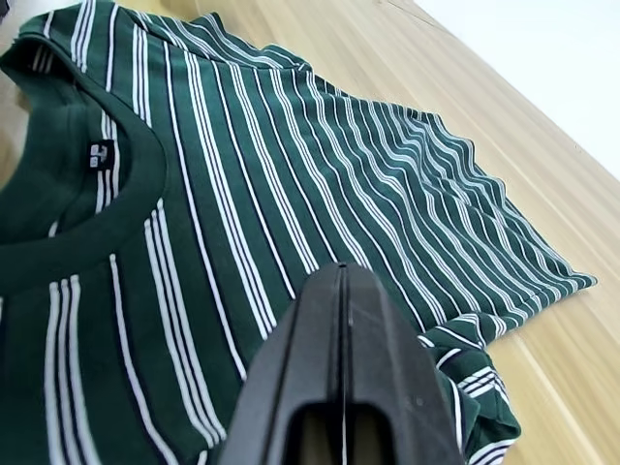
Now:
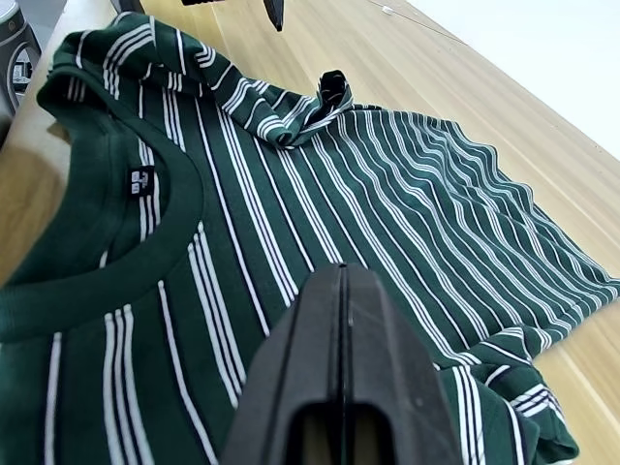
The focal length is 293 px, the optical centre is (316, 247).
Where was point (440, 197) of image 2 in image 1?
[413, 187]
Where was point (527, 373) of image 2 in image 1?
[477, 356]
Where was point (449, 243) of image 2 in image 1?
[417, 232]
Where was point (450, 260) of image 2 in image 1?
[417, 248]
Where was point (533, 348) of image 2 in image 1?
[488, 334]
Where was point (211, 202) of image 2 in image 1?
[174, 181]
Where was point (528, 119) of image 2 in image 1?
[510, 116]
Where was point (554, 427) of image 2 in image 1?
[497, 407]
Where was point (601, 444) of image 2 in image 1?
[549, 428]
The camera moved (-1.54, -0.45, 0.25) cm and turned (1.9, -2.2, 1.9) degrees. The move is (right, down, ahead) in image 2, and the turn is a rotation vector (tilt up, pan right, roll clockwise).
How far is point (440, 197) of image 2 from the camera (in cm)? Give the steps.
In image 1: (413, 187)
Lens distortion: small
With the camera's turn undone = (413, 187) rotated by (-1.9, 2.2, -1.9) degrees = (423, 193)
Parallax in x = 423 − 440 = -17 px
Pixels from centre = 423 − 316 = 107 px
Depth = (focal length × move right − pixels from centre × move ahead) ÷ parallax = (293 × (-1.54) − 107 × 0.25) ÷ (-17) = (-451.22 − 26.75) ÷ (-17) = -477.97 ÷ (-17) = 28.1 cm
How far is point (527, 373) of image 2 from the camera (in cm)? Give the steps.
In image 1: (477, 356)
Lens distortion: small
With the camera's turn undone = (477, 356) rotated by (-1.9, 2.2, -1.9) degrees = (498, 364)
Parallax in x = 498 − 527 = -29 px
Pixels from centre = 498 − 316 = 182 px
Depth = (focal length × move right − pixels from centre × move ahead) ÷ parallax = (293 × (-1.54) − 182 × 0.25) ÷ (-29) = (-451.22 − 45.5) ÷ (-29) = -496.72 ÷ (-29) = 17.1 cm
